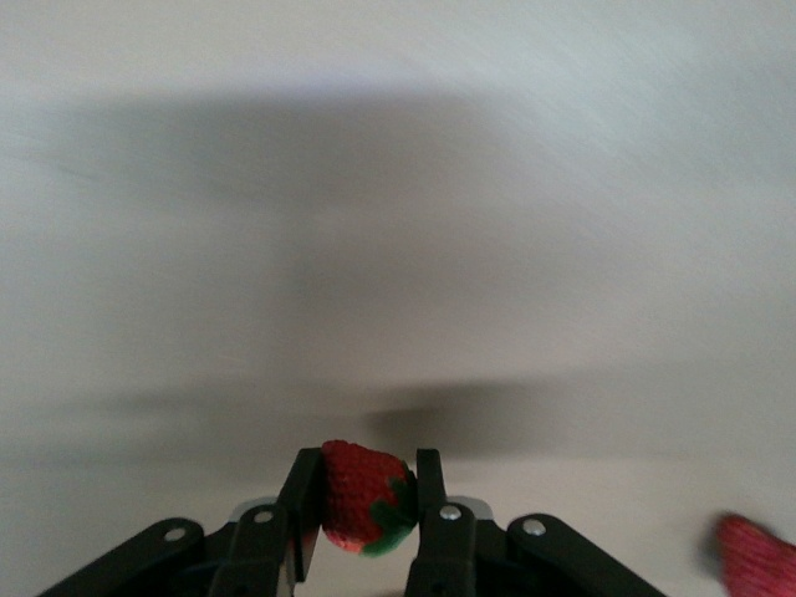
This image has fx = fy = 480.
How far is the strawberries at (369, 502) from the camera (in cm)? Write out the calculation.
True size: about 2.9 cm
Endpoints: (369, 449), (370, 554)
Size in the image = sqrt((370 - 369)^2 + (554 - 449)^2) = 105 px
Depth = focal length * true size / size in the image = 480 * 2.9 / 105 = 13.3 cm
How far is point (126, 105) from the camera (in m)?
0.142
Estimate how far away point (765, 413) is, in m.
0.167
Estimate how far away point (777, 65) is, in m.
0.130
